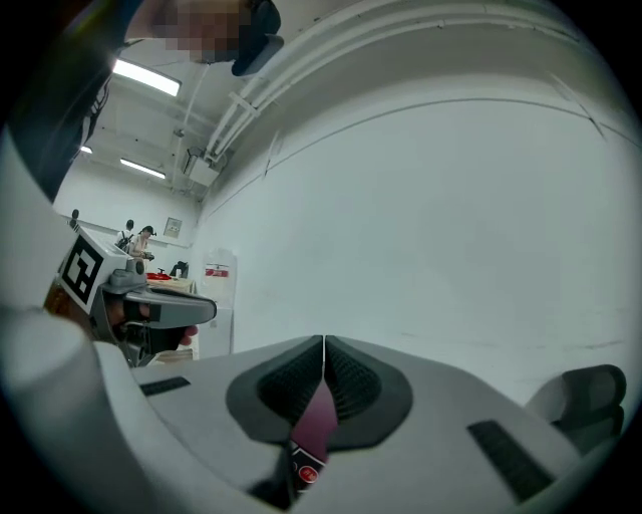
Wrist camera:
Work out how far the point at x=244, y=332 is from the camera's viewpoint. Give it in millimetres.
=> 973 mm
From where this photo was taken, how far away is the point at x=308, y=199 in millimetres?
=> 840 mm
Is the distance from the camera to the point at x=423, y=253 greater than the distance to the point at x=444, y=291? (Y/N)
=> Y
If I drew a straight line from the point at x=444, y=291 to the point at x=423, y=253, how long would it be in millimetres?
=> 138 mm
Find the distance between the point at x=227, y=334 and the point at x=231, y=291. Give it in millimetres.
=> 369 mm
